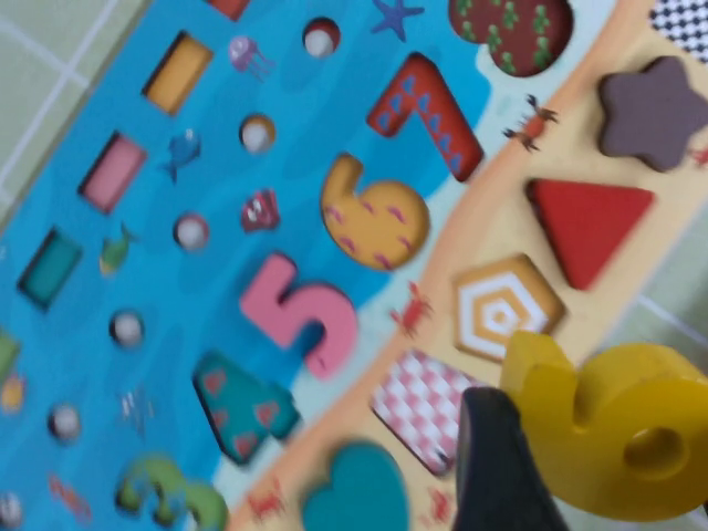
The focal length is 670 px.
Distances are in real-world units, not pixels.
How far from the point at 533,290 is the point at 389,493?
0.082 metres

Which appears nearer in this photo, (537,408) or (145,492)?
(537,408)

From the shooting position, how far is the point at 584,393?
117mm

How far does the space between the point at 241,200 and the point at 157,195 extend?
0.029m

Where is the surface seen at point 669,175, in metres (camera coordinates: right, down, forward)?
(0.099, -0.030, 0.214)

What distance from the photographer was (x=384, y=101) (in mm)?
218

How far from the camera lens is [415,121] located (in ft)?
0.714

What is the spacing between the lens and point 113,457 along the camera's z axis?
239mm

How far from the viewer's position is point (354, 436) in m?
0.227

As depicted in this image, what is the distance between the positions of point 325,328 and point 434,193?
5.7 cm

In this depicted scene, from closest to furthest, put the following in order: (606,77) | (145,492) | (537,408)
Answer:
1. (537,408)
2. (606,77)
3. (145,492)

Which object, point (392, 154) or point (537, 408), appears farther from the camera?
point (392, 154)

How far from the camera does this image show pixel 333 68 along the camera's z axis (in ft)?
0.717

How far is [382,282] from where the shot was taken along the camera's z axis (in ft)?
0.730

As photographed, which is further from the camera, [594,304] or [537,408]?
[594,304]

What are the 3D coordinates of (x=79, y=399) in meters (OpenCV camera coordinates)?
(-0.098, 0.045, 0.240)

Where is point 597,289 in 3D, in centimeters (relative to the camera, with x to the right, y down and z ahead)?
(7.7, 0.6, 21.7)

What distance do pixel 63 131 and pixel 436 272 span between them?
13.8cm

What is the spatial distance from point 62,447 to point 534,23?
0.707 feet

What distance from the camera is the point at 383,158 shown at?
0.218 metres

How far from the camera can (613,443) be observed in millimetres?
111

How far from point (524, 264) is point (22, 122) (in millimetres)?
179

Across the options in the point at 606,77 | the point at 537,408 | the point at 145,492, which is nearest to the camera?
the point at 537,408
